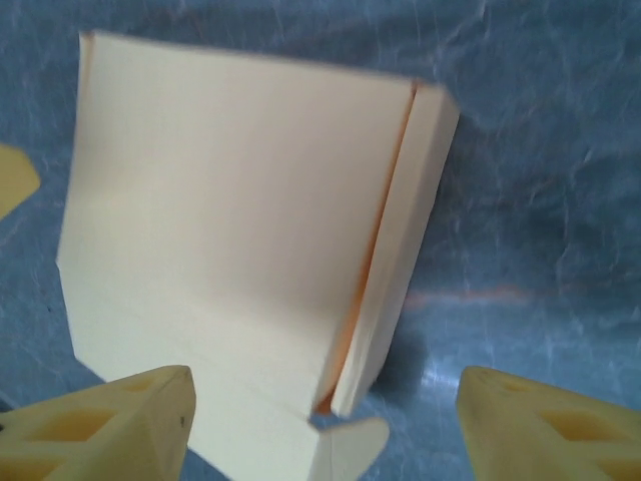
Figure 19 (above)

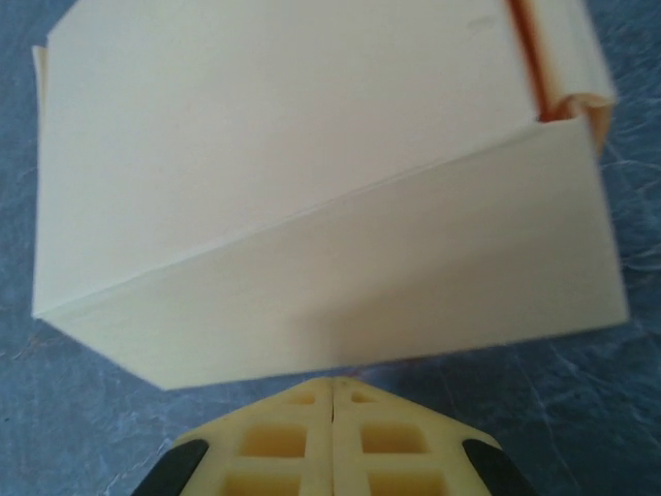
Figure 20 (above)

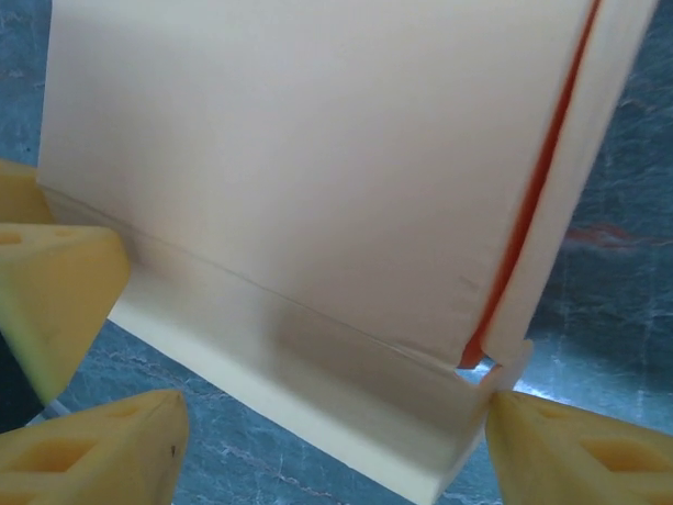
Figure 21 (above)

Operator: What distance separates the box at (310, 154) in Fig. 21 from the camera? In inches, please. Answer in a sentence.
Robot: Relative to the camera, the box at (310, 154) in Fig. 21 sits at a depth of 3.4 inches.
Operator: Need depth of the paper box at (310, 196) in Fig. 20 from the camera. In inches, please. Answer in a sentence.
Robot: The paper box at (310, 196) in Fig. 20 has a depth from the camera of 2.7 inches.
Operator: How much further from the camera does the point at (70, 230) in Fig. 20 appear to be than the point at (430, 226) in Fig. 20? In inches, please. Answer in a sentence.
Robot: The depth gap between the point at (430, 226) in Fig. 20 and the farther point at (70, 230) in Fig. 20 is 1.6 inches.
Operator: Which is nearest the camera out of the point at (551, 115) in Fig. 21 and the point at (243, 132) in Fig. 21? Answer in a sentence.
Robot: Of the point at (551, 115) in Fig. 21 and the point at (243, 132) in Fig. 21, the shallower in depth is the point at (551, 115) in Fig. 21.
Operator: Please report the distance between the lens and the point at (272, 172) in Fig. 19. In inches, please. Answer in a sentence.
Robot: The range from the camera to the point at (272, 172) in Fig. 19 is 4.8 inches.
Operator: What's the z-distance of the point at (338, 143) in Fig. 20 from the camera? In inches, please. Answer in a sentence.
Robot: The point at (338, 143) in Fig. 20 is at a depth of 2.7 inches.
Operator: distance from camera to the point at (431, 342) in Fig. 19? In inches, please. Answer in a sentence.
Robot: The depth of the point at (431, 342) in Fig. 19 is 5.8 inches.
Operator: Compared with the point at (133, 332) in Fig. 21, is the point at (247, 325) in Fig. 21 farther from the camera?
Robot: no
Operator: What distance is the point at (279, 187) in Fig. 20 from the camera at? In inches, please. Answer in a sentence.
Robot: The range from the camera to the point at (279, 187) in Fig. 20 is 2.9 inches.
